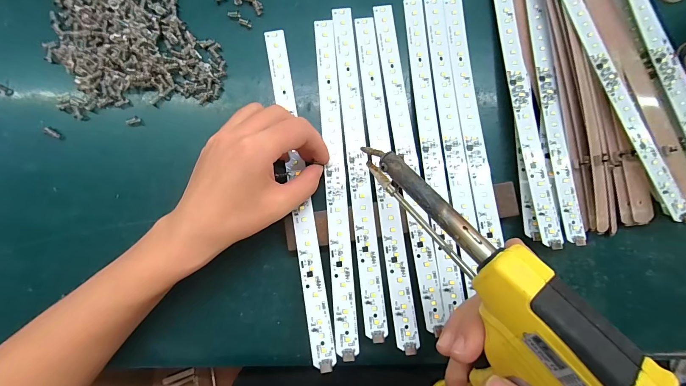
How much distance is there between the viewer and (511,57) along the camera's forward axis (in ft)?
0.920

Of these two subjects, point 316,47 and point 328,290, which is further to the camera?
point 316,47

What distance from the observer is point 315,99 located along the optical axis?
0.279 meters

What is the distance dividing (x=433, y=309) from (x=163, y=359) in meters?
0.227

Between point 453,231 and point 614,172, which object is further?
point 614,172

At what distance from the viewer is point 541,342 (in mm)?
138

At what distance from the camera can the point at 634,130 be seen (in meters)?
0.264

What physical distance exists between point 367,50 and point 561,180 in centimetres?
20.4

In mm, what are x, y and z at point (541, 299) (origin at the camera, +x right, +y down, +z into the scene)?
(87, 47, 137)

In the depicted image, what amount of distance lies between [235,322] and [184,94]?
0.205 m

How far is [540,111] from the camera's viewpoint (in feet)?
0.901

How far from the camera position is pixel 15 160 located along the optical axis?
272 millimetres

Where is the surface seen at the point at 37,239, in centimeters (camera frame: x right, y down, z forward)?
(-26.5, 4.0, 26.9)

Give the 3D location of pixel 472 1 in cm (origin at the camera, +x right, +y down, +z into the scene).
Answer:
(11.9, -17.7, 28.7)

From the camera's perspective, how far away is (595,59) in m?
0.268

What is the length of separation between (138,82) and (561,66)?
373 mm

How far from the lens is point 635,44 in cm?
28.5

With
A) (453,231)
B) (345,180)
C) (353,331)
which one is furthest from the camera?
(345,180)

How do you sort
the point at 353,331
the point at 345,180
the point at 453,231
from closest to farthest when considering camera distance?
the point at 453,231 < the point at 353,331 < the point at 345,180

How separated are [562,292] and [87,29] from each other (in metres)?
0.396

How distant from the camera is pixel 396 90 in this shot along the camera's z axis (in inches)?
10.89

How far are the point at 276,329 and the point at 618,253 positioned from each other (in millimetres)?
316
